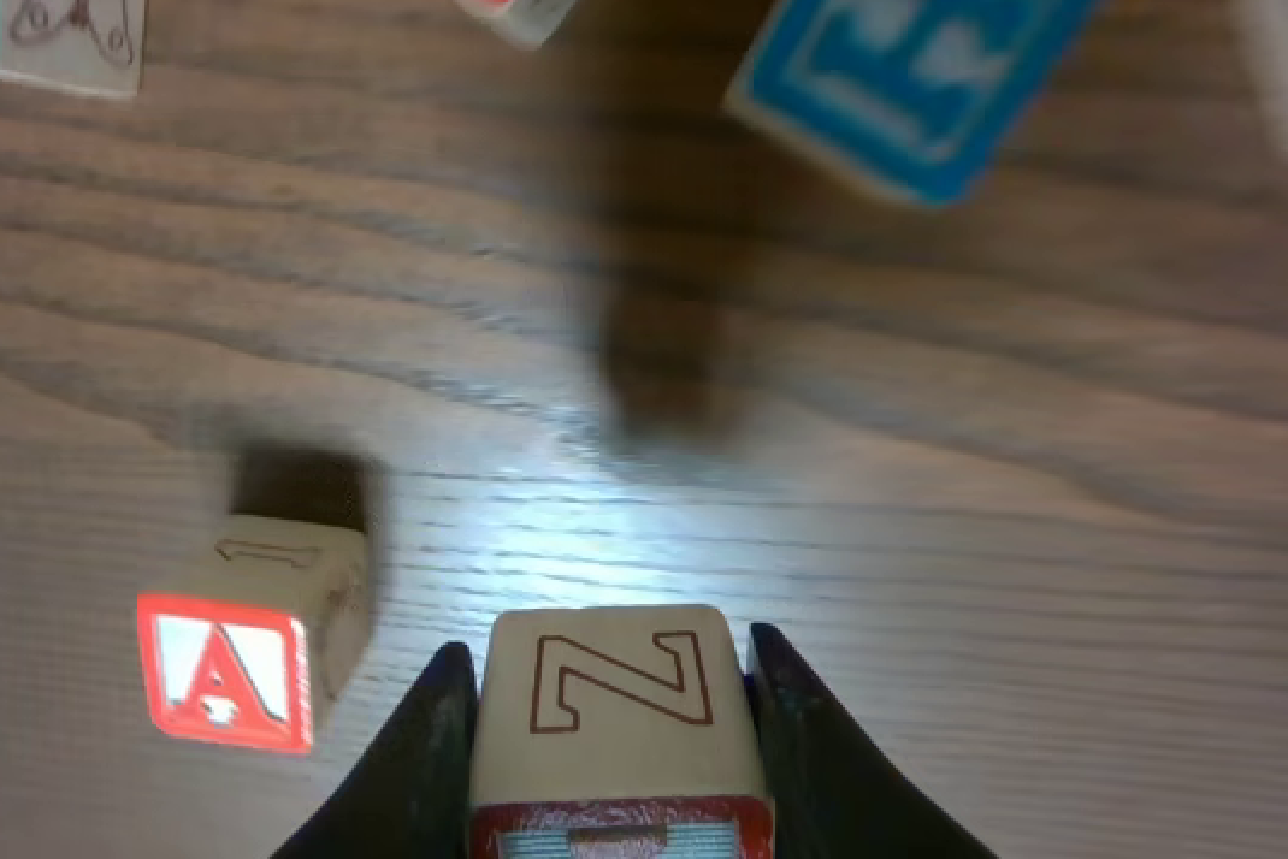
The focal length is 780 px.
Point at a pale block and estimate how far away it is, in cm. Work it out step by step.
Position in the image: (253, 629)
Edge pixels: (139, 618), (363, 646)
Span in pixels = sqrt((363 - 139)^2 + (646 - 618)^2) = 226 px
Actual span: about 4.0 cm
Depth = focal length * actual span / span in pixels = 780 * 4.0 / 226 = 13.8 cm
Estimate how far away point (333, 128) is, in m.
0.131
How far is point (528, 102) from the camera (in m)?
0.127
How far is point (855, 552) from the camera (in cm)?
14.6
